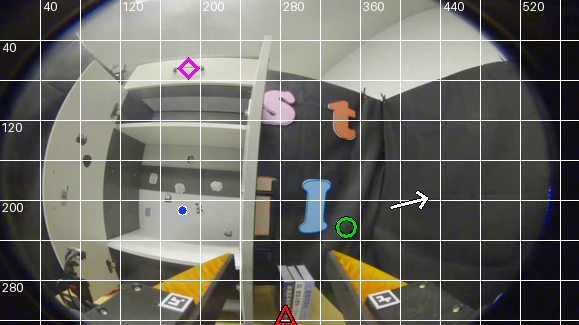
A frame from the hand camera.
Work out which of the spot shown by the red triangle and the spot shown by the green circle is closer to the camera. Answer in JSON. {"result": "spot shown by the red triangle"}
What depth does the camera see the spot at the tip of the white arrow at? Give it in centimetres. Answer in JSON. {"result_cm": 65}
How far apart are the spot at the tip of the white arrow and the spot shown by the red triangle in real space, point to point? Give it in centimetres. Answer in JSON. {"result_cm": 89}
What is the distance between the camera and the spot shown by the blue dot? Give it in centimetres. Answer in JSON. {"result_cm": 69}
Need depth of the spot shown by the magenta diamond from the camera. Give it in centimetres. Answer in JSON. {"result_cm": 50}
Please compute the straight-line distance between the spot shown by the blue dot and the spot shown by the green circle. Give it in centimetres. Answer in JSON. {"result_cm": 85}
